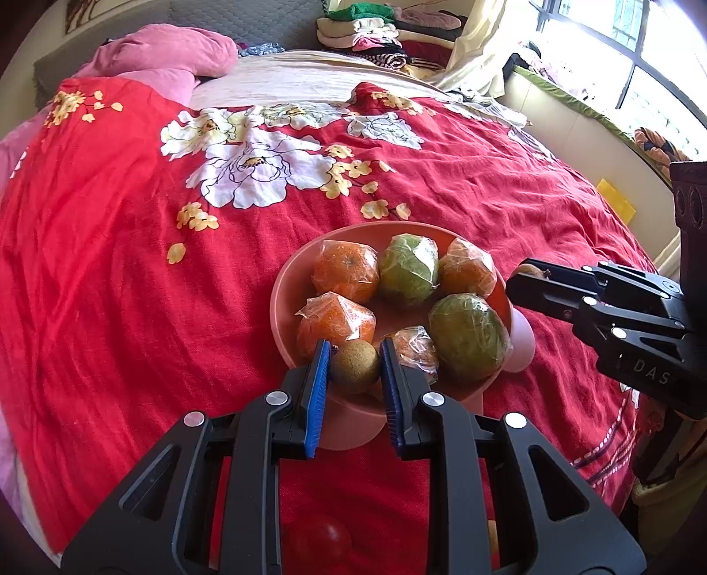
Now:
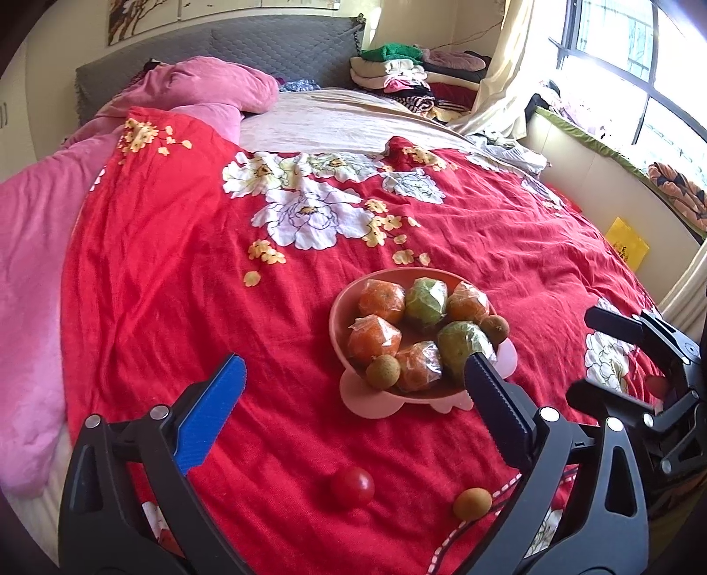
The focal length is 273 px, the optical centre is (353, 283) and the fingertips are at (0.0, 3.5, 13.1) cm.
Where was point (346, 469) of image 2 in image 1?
[307, 516]
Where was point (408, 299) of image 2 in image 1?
[384, 265]
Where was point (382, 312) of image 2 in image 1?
[345, 286]
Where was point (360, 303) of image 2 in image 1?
[314, 275]
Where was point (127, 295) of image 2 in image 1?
[47, 295]
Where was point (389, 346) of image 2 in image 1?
[358, 339]
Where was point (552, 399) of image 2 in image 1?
[573, 390]
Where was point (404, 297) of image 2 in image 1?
[376, 263]
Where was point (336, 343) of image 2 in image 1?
[279, 338]
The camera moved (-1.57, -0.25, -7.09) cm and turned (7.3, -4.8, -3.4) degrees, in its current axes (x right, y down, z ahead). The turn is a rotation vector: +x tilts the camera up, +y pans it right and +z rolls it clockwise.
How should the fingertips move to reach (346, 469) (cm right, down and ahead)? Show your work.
Match in image 1: (307, 516)
Lens distortion: too large to triangulate
Depth ≈ 14.3 cm
Right of the camera ≈ -0.4 cm
Down from the camera ≈ 11.8 cm
From the fingertips = (right, down, depth) − fingertips = (-0.4, 11.8, 14.3) − (0.0, 3.5, 13.1) = (-0.4, 8.3, 1.2) cm
Between the fingers? no
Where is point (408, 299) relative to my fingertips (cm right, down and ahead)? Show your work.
Match in image 1: (384, 265)
Lens distortion: small
With the camera's turn undone = (384, 265) rotated by (-7.3, 4.8, 3.4) degrees = (407, 302)
Disparity in y = 302 − 299 = 3 px, too small to triangulate
Depth ≈ 23.1 cm
Right of the camera ≈ 4.8 cm
Down from the camera ≈ 1.4 cm
From the fingertips = (right, down, depth) − fingertips = (4.8, 1.4, 23.1) − (0.0, 3.5, 13.1) = (4.8, -2.1, 10.0) cm
Between the fingers? no
